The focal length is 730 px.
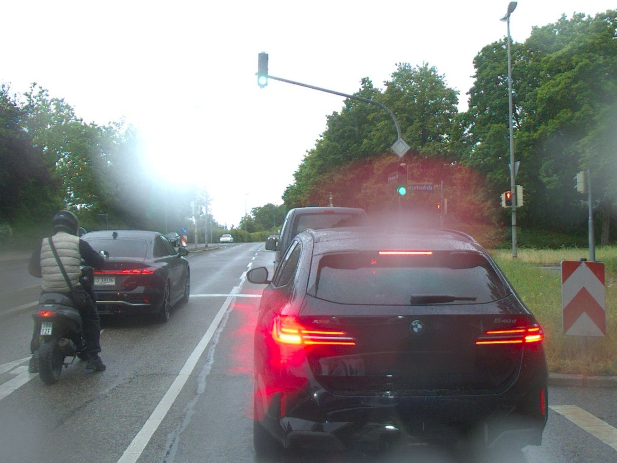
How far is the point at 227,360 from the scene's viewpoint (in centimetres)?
852

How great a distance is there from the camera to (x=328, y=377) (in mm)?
4175

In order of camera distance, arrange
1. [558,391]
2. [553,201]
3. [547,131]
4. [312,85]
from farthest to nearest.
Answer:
1. [553,201]
2. [547,131]
3. [312,85]
4. [558,391]

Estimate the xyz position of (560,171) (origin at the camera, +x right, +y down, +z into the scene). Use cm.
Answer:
(1522, -346, 4414)

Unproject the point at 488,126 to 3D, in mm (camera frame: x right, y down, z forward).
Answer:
(12410, -6898, 50192)

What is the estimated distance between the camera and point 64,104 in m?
71.6

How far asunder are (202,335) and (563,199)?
4463cm

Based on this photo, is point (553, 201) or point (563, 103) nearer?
point (563, 103)

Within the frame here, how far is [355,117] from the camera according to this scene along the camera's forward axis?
6634 cm

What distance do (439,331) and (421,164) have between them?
2276 inches

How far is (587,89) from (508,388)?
41.8m

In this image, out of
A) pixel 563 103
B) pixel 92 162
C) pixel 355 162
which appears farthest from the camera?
pixel 92 162

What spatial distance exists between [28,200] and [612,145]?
3392cm

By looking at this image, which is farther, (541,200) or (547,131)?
(541,200)

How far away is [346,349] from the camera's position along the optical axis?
13.6 ft

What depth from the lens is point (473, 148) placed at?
55.0 metres

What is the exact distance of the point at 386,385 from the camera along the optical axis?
416 cm

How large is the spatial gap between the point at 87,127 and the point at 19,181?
3243 cm

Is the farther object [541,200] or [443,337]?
[541,200]

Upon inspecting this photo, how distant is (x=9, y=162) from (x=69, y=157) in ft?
125

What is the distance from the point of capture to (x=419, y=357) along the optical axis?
415 cm

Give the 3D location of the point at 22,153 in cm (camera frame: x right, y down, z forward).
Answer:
(-1562, -404, 3977)

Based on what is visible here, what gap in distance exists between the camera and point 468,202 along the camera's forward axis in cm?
4965
